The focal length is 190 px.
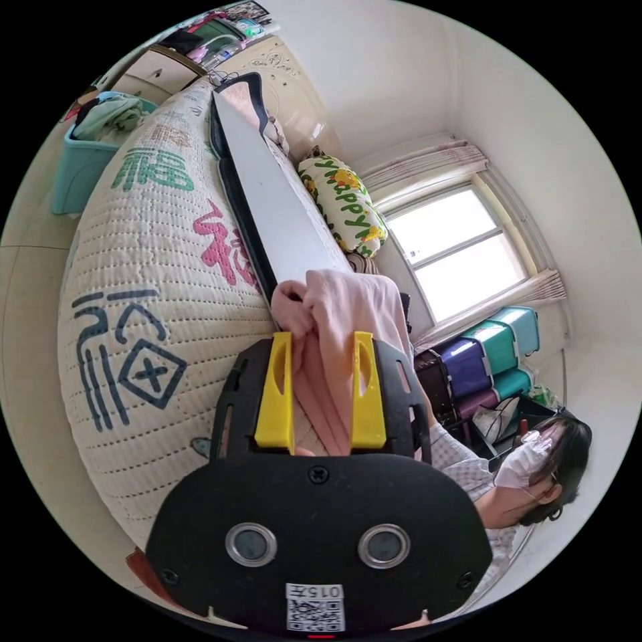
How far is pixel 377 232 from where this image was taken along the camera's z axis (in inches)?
72.68

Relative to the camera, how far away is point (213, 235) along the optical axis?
0.188 meters

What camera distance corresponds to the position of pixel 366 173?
2.255 meters

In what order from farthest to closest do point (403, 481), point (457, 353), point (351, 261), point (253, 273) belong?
1. point (351, 261)
2. point (457, 353)
3. point (253, 273)
4. point (403, 481)

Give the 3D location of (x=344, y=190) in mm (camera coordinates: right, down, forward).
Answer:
(222, -1476, 1694)

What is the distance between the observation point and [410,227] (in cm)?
251.1

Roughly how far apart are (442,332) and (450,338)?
0.141 m

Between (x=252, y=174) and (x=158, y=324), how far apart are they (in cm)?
46.2

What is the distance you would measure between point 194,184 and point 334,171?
2.117 m

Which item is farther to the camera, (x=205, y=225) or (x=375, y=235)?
(x=375, y=235)

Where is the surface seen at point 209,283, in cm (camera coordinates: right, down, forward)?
(-11.2, -4.3, 16.1)

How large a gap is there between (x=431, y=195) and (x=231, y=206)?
11.267 feet

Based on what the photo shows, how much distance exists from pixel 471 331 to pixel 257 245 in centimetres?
243.7

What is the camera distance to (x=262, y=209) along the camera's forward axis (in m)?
0.322

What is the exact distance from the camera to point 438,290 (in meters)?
2.415

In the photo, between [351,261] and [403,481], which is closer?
[403,481]

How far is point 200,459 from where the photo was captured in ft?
0.280

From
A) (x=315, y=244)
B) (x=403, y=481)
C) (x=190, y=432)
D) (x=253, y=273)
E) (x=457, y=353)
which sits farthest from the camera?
(x=457, y=353)

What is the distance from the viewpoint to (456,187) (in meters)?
2.152

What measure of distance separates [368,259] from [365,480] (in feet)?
7.676

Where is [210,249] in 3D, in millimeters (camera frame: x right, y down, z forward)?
(-127, -89, 177)

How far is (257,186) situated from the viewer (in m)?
0.346

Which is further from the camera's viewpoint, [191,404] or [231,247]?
[231,247]
